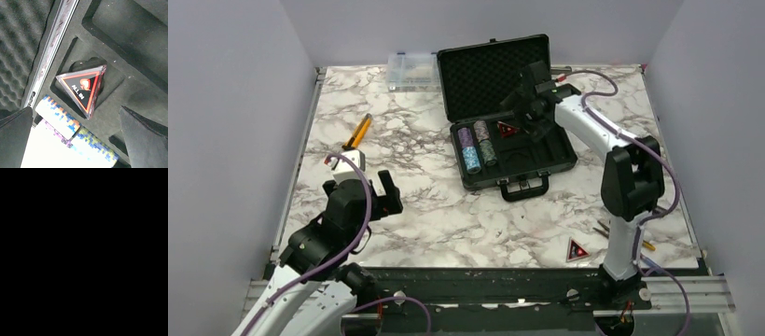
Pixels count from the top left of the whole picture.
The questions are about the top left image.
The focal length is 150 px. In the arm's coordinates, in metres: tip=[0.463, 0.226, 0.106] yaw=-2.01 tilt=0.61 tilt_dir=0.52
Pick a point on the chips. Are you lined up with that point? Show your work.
Chips: at (92, 145)
Spot straight below the gripper: (91, 94)
Offset right in the image ≈ 0.006 m
Offset up in the image ≈ -0.079 m
Image right, in the arm's axes = (cos(yaw), sin(yaw)) = (cos(-2.01), sin(-2.01)) = (-0.425, -0.905)
Image up, in the arm's axes = (-sin(yaw), cos(yaw)) = (0.905, -0.425)
Move = offset right × image right + offset up × image up = 0.006 × (-0.425, -0.905) + (-0.079) × (0.905, -0.425) = (-0.074, 0.028) m
Target = tip + move = (0.463, 0.226) + (-0.074, 0.028) = (0.389, 0.254) m
Distance to move = √((-0.074)² + 0.028²) = 0.079 m
Lined up (within 0.02 m)? 0.079 ≥ 0.02, so no
